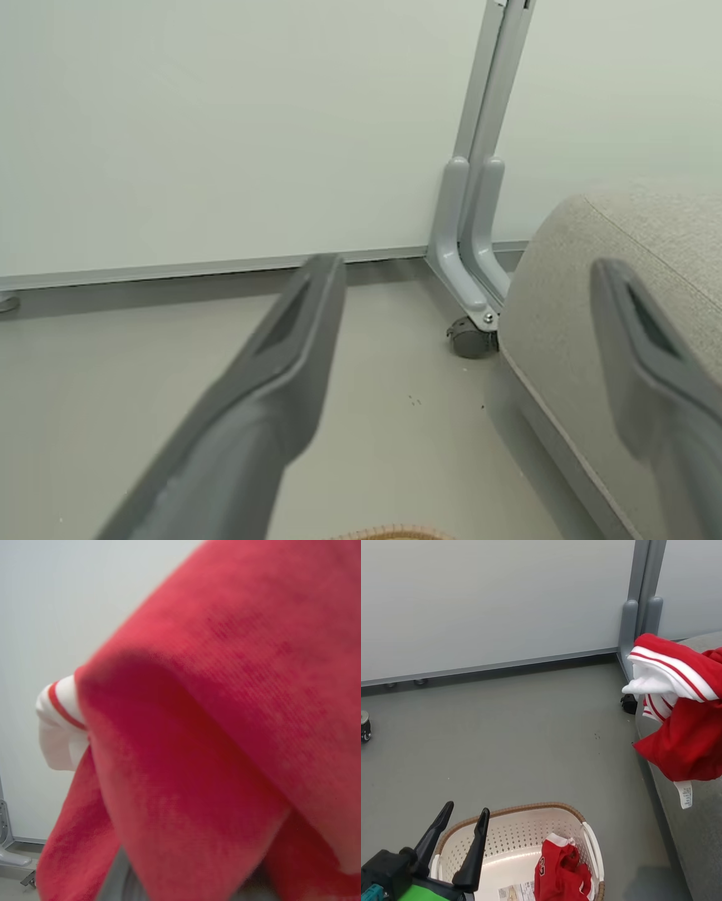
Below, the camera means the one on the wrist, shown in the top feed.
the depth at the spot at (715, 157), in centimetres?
110.8 centimetres from the camera.

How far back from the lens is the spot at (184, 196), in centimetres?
Estimated at 80.5 centimetres.

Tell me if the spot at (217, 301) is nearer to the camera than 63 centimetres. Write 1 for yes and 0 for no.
0

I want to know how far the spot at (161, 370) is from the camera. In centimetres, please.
Depth: 80.0 centimetres.

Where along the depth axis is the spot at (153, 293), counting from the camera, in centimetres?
Roughly 92.3 centimetres from the viewpoint.

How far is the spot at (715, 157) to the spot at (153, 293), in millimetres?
I get 1034 millimetres.

